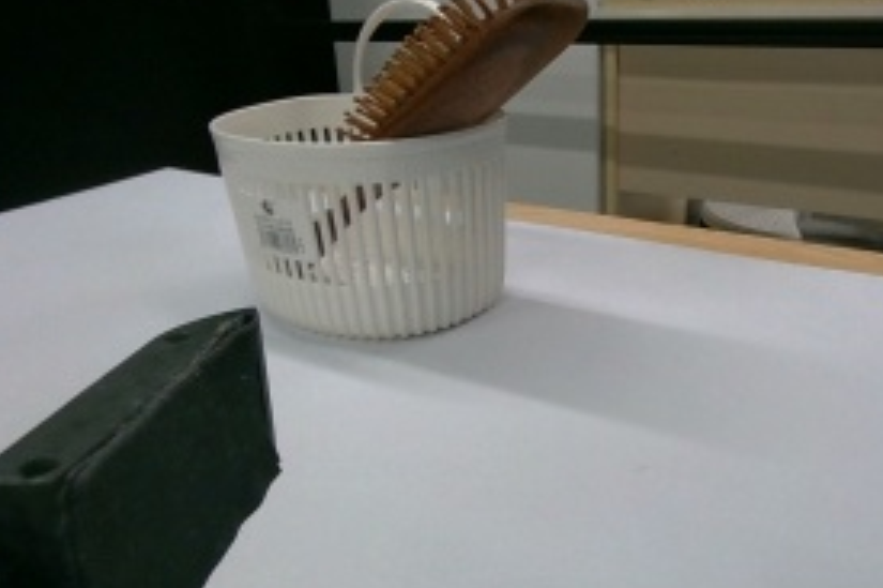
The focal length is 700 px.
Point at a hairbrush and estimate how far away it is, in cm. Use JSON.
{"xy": [473, 56], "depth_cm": 28.4}
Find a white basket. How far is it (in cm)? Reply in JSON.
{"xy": [367, 216], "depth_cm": 31.5}
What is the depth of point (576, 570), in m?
0.21
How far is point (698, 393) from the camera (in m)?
0.29
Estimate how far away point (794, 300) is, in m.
0.37
